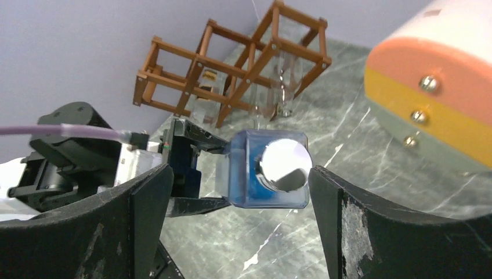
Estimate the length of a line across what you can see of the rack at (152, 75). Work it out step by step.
Physical size ~ 46.8 cm
Edge pixels: (133, 98), (325, 39)
Size in the image = sqrt((325 - 133)**2 + (98 - 39)**2) = 201 px
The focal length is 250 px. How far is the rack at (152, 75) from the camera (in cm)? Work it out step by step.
Distance = focal length * physical size / size in the image = 250 * 46.8 / 201 = 58.2 cm
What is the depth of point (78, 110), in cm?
26.9
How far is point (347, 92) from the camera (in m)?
0.606
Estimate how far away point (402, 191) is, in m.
0.455
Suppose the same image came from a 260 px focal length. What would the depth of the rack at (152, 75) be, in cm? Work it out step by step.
Distance = focal length * physical size / size in the image = 260 * 46.8 / 201 = 60.5 cm
